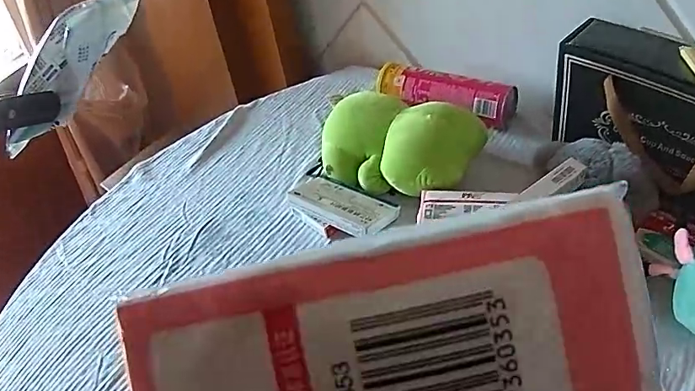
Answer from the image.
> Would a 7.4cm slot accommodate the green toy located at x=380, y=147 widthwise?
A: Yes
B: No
B
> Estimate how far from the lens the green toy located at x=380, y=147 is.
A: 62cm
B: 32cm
A
